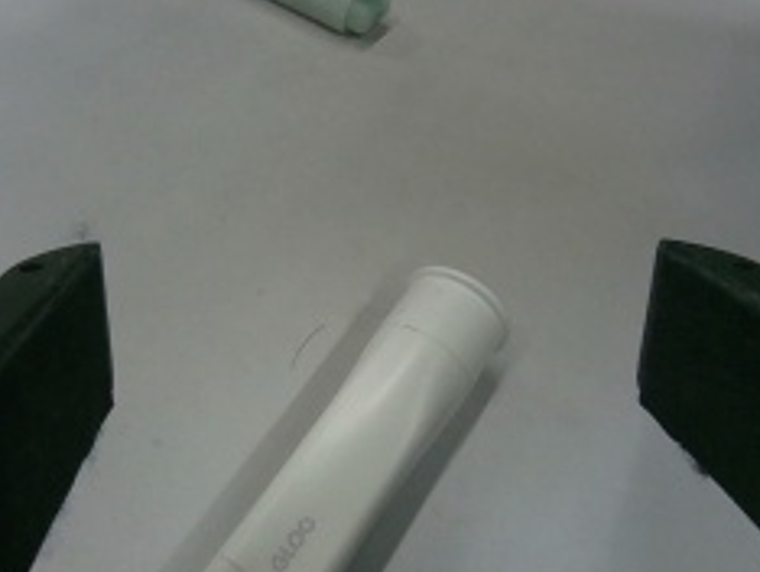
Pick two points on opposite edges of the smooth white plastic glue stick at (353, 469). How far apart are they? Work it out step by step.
True size: about 1.8 cm
Opposite edges: (308, 436), (387, 493)
Size in pixels = sqrt((387 - 308)^2 + (493 - 436)^2) = 97 px
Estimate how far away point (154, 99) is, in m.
0.223
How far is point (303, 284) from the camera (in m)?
0.184
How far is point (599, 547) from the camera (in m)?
0.148
